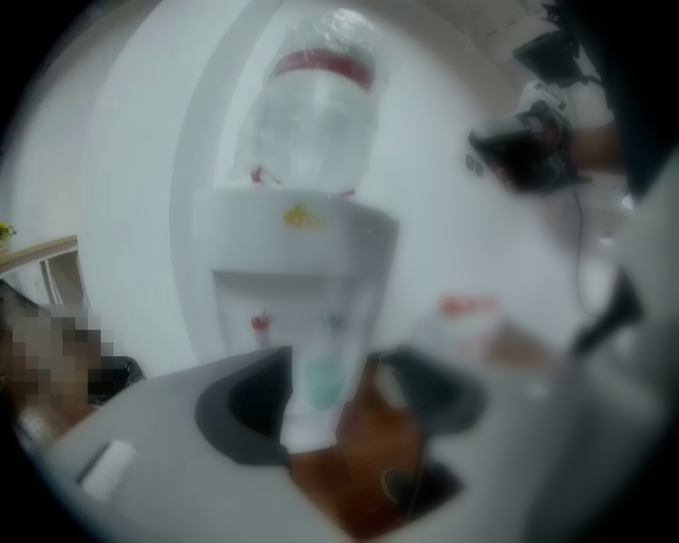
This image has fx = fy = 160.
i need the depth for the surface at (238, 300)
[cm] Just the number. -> 20.9
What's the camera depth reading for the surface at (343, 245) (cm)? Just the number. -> 22.0
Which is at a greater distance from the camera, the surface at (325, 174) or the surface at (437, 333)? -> surface at (437, 333)
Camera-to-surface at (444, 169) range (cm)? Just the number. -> 75.2
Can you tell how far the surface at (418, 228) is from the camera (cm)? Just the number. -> 77.9
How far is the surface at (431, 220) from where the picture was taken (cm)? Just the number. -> 79.5
